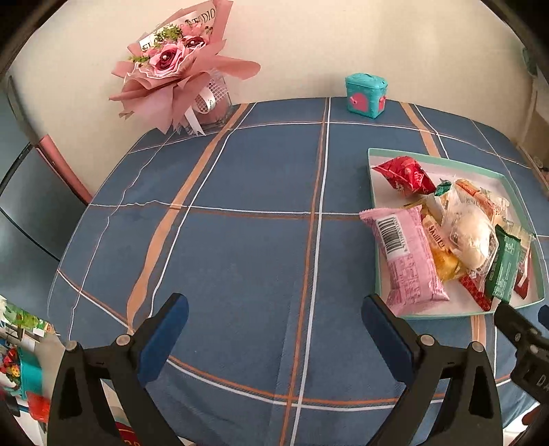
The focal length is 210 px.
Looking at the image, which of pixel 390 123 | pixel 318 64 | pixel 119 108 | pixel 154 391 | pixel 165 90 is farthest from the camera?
pixel 119 108

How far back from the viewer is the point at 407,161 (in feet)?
0.674

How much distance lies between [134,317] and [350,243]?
298 millimetres

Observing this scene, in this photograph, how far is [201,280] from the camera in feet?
0.794

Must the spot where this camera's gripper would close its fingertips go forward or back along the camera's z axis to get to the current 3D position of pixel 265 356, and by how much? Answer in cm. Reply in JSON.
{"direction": "forward", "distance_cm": 5.1}

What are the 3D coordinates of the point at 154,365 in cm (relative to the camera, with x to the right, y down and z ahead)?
(-4.7, 5.1, 6.2)

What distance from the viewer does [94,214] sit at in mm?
398

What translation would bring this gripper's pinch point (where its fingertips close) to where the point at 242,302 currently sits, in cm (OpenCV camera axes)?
(-3.4, 3.7, 8.8)

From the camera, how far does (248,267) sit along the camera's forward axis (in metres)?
0.240

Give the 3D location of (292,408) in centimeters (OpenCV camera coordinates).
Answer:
(1.7, 16.1, 14.6)

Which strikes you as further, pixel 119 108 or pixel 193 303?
pixel 119 108

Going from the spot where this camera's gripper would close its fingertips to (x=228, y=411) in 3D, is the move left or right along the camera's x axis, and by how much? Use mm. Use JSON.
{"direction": "left", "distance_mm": 44}

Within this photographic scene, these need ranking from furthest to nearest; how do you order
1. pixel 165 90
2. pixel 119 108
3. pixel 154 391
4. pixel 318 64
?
pixel 119 108 > pixel 318 64 > pixel 165 90 > pixel 154 391

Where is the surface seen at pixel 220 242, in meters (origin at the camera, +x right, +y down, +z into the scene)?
(-0.068, 0.009, 0.267)

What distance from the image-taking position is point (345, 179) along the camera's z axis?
28.2 centimetres

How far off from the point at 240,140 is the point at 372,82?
302 millimetres

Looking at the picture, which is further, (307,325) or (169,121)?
(169,121)

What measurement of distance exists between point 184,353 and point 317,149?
1.162 feet

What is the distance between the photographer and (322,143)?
13.16 inches

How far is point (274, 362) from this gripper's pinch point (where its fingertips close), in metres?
0.098

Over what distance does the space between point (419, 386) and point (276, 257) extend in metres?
0.205

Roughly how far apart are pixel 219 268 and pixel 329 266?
0.129m

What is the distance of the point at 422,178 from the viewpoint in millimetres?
201

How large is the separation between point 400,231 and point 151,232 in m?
0.341

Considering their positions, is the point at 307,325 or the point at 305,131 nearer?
the point at 307,325

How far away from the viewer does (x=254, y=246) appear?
253 mm

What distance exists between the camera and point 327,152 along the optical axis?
0.320 metres
